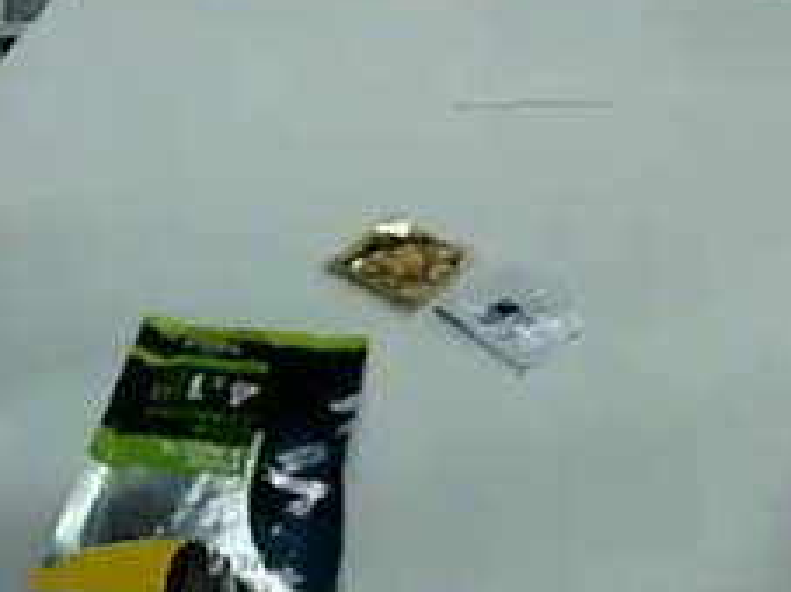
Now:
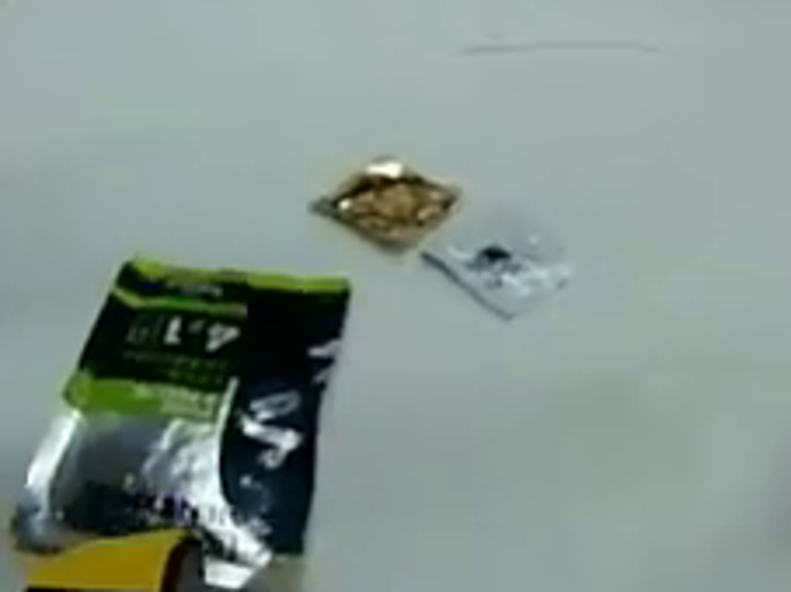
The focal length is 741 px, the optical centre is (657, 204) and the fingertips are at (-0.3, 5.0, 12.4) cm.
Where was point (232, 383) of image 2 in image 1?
[258, 436]
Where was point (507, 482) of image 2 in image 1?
[528, 526]
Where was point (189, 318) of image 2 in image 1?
[211, 375]
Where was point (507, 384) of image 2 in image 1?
[522, 435]
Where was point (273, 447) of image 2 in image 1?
[301, 497]
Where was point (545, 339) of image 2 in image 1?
[558, 389]
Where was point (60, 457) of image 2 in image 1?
[89, 511]
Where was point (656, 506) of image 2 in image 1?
[672, 546]
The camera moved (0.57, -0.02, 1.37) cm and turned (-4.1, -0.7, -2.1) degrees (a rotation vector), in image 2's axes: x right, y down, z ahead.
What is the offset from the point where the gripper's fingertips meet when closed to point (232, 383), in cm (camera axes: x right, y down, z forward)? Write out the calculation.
In image 1: (258, 436)
Lens distortion: large, but it has little effect on this depth
Without the rotation = (258, 436) rotated by (4.1, 0.7, 2.1) degrees = (270, 364)
Parallax in x = 270 - 232 = 38 px
Pixels from centre = 270 - 657 = -387 px
Depth = (focal length * move right - pixels from centre * move ahead) / parallax = (741 * 0.57 - (-387) * 1.37) / 38 = (422.37 - (-530.19)) / 38 = 952.56 / 38 = 25.1 cm
Right of the camera ~ -16.7 cm
Down from the camera ~ 7.0 cm
From the fingertips = (right, down, depth) - fingertips = (-16.7, 7.0, 25.1) - (-0.3, 5.0, 12.4) = (-16.4, 2.0, 12.7) cm
Is that point where the fingertips would close? no
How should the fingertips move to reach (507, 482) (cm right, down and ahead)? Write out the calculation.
In image 1: (528, 526)
Lens distortion: large, but it has little effect on this depth
Without the rotation = (528, 526) rotated by (4.1, 0.7, 2.1) degrees = (530, 460)
Parallax in x = 530 - 507 = 23 px
Pixels from centre = 530 - 657 = -127 px
Depth = (focal length * move right - pixels from centre * move ahead) / parallax = (741 * 0.57 - (-127) * 1.37) / 23 = (422.37 - (-173.99)) / 23 = 596.36 / 23 = 25.9 cm
Right of the camera ~ -5.6 cm
Down from the camera ~ 10.4 cm
From the fingertips = (right, down, depth) - fingertips = (-5.6, 10.4, 25.9) - (-0.3, 5.0, 12.4) = (-5.3, 5.4, 13.5) cm
Is that point where the fingertips would close? no
